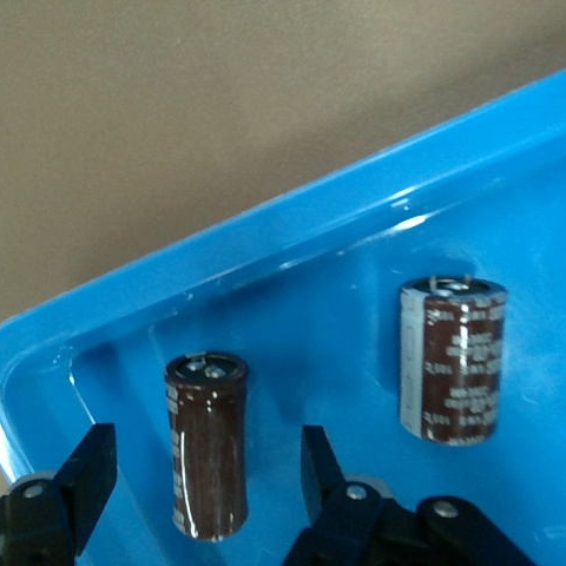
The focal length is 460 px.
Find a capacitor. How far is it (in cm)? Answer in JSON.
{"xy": [451, 315], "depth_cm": 12.8}
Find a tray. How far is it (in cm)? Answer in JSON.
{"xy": [495, 195], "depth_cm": 14.3}
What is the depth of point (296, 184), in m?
0.16
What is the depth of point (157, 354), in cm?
17.9
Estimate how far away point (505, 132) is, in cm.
11.3
